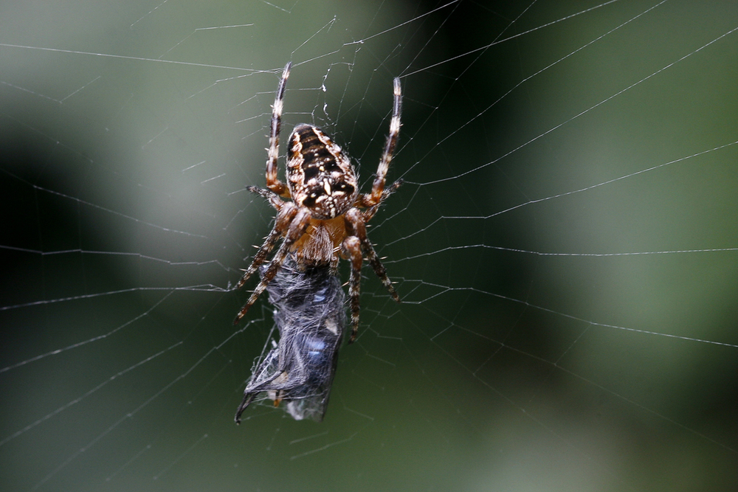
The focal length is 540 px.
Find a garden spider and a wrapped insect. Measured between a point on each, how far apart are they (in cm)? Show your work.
Garden spider: at (322, 204), depth ≈ 5.3 cm
Wrapped insect: at (300, 341), depth ≈ 5.3 cm
Difference in the image plane ≈ 1.4 cm
Depth difference = 5.3 - 5.3 = 0.0 cm
Distance = √(difference in the image plane² + depth difference²) = √(1.4² + 0.0²) = 1.4 cm
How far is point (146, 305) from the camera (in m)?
0.045
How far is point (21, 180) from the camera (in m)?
0.042
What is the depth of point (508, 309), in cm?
4.8
